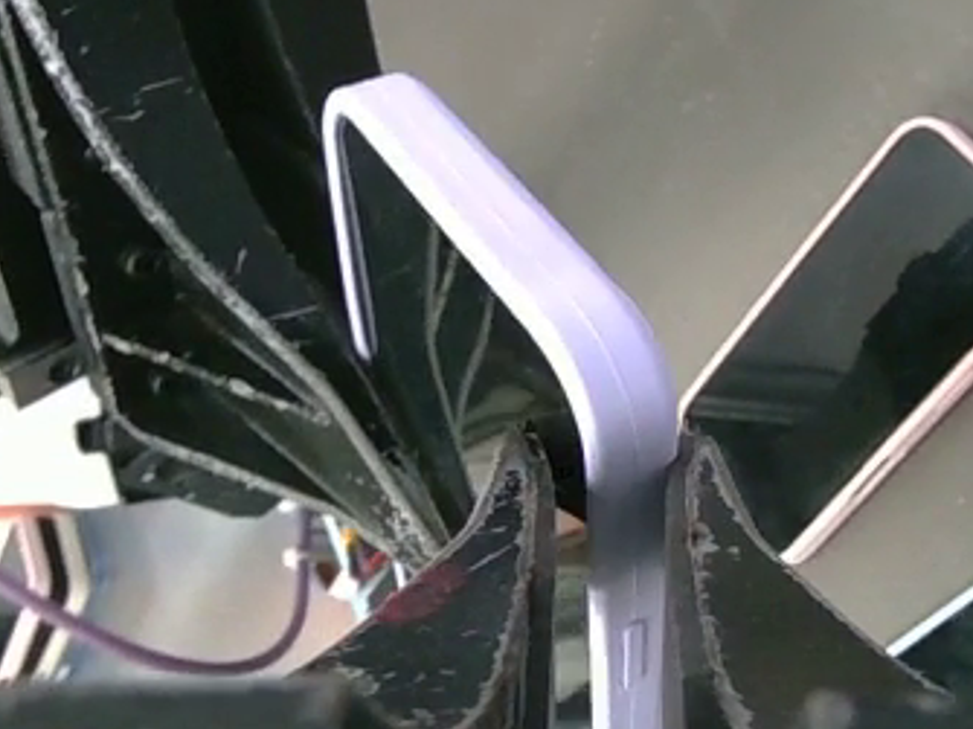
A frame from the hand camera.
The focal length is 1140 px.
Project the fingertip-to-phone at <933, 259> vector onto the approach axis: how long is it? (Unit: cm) 16.0 centimetres.
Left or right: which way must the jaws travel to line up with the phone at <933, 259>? Right.
